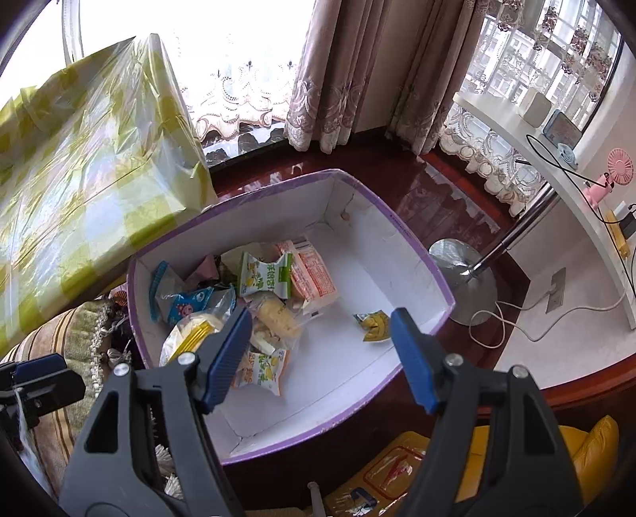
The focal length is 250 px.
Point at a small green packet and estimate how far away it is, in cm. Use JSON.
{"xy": [264, 276], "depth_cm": 29.3}
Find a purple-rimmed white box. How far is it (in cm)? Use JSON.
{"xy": [402, 235], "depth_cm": 29.8}
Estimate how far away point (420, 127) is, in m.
1.223
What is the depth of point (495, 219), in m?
1.301
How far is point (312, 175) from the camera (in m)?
0.314
